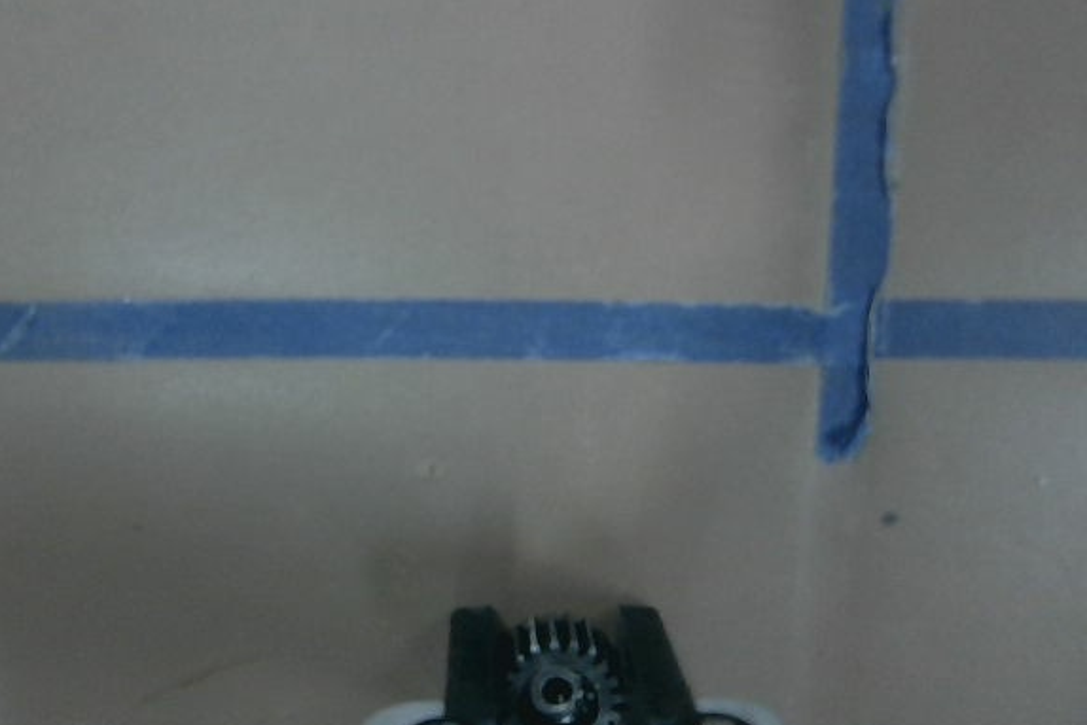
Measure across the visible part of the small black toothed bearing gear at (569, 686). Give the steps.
Physical span ≈ 1.6 cm
Endpoints: (510, 686), (618, 686)
Span in pixels = 618 - 510 = 108 px
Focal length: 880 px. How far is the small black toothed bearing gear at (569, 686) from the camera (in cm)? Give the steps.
Distance = focal length · physical span / span in pixels = 880 · 1.6 / 108 = 13.0 cm
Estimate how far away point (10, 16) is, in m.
0.139
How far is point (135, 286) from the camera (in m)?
0.146
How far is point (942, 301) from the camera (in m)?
0.145
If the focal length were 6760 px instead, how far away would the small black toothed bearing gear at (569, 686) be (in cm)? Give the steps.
Distance = focal length · physical span / span in pixels = 6760 · 1.6 / 108 = 100.1 cm
